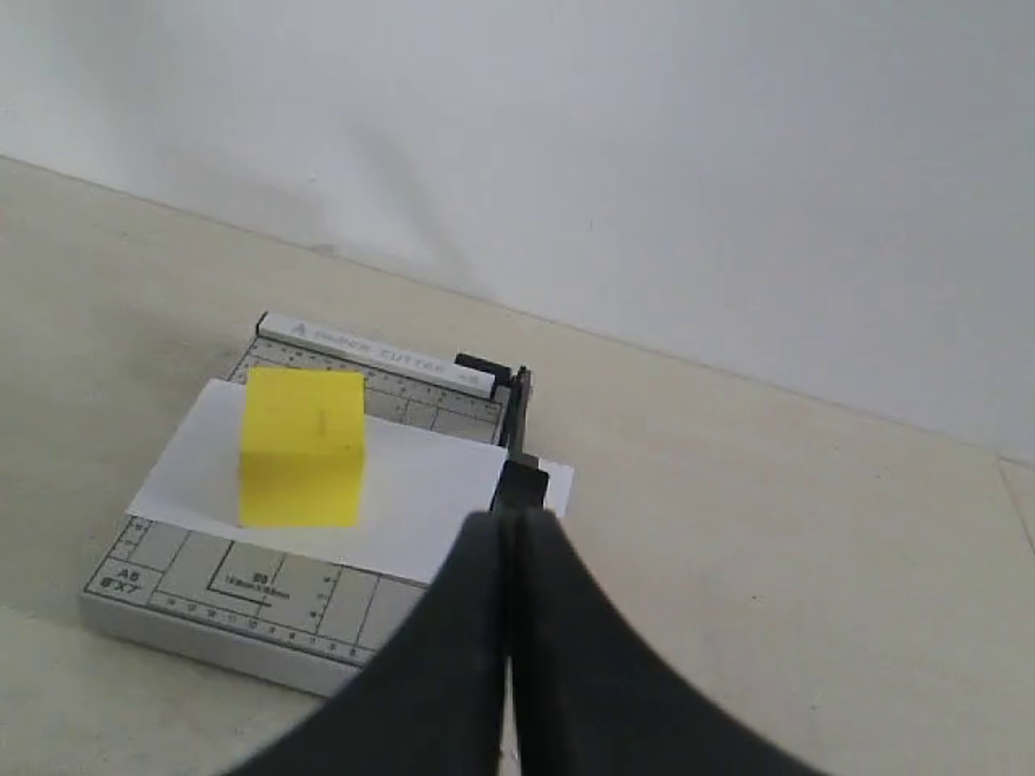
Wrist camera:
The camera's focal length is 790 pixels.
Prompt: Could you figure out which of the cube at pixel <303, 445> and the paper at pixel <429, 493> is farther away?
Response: That would be the paper.

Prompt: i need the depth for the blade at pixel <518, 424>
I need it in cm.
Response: That's 51.0 cm.

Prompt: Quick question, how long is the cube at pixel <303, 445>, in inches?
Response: close to 3.3 in

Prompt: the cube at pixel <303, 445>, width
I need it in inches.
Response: Approximately 2.3 in.

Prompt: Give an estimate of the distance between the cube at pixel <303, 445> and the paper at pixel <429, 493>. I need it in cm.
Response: roughly 9.5 cm

